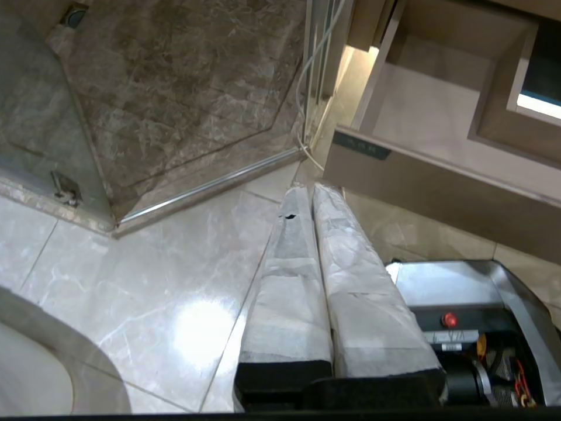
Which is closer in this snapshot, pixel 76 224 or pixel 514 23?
pixel 514 23

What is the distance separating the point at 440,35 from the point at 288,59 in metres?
0.441

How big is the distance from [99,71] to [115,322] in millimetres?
719

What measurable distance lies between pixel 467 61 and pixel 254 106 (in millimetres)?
552

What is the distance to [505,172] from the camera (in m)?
0.817

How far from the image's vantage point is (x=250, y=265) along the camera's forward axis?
3.234 ft

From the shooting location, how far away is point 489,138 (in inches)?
32.61

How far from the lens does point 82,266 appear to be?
0.968 metres

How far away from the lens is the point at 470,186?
2.085 feet

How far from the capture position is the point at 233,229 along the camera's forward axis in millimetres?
1011

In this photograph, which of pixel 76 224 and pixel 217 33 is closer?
pixel 76 224

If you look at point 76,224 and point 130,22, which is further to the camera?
point 130,22

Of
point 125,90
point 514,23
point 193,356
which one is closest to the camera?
point 514,23

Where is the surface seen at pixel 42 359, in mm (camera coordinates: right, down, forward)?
(-553, 346, 864)

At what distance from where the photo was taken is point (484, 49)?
0.852 m

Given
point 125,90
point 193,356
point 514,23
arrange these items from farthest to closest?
point 125,90, point 193,356, point 514,23

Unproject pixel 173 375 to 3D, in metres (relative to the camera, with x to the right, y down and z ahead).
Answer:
(-0.263, 0.403, 0.912)

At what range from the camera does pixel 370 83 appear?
2.486ft

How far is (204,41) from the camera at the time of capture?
3.755 ft

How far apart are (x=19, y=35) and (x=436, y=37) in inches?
37.90

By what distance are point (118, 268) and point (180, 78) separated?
56.7cm

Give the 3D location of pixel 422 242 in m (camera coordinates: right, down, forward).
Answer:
(0.385, 0.088, 1.028)

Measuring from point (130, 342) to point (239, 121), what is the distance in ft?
2.138
